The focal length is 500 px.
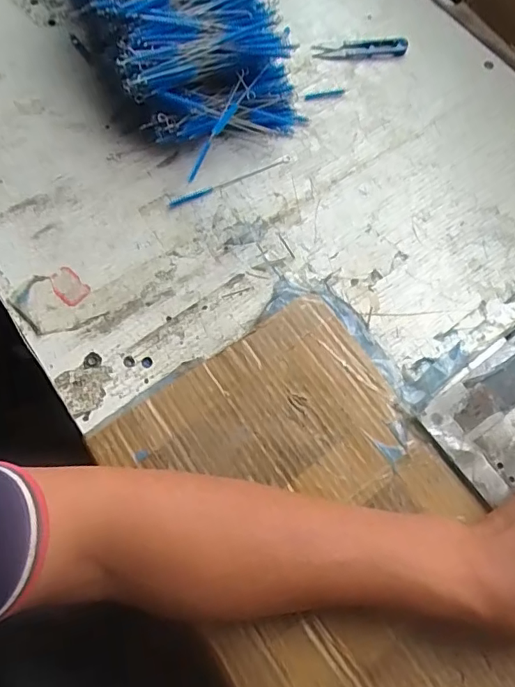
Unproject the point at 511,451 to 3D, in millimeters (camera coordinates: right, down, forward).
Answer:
(194, 82, 385)

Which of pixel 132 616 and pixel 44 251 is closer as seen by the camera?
pixel 132 616

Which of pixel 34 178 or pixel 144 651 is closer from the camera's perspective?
pixel 144 651

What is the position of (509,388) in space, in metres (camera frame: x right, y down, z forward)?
(0.202, 0.035, 0.400)

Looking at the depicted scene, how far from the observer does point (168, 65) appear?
0.420 meters

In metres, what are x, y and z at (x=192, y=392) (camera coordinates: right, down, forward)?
(-0.051, 0.038, 0.398)

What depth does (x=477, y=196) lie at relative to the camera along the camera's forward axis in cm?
48.0

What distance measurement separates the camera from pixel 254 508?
0.318 metres

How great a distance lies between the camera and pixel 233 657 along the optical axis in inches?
13.39

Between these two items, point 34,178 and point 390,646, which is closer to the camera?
point 390,646

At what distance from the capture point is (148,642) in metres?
0.399

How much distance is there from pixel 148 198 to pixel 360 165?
0.686 ft

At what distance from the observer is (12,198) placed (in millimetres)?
448

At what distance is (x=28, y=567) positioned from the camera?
0.259 m

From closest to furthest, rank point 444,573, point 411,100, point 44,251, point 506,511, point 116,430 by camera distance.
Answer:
point 444,573 → point 506,511 → point 116,430 → point 44,251 → point 411,100

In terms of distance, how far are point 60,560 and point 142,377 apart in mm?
154

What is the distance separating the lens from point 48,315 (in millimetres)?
419

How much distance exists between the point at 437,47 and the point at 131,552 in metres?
0.587

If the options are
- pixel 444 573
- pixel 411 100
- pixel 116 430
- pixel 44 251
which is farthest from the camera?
pixel 411 100

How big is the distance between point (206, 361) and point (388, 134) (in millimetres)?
303

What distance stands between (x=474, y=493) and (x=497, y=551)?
6.3 cm

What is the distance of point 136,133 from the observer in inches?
17.89

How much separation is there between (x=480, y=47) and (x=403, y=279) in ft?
1.065
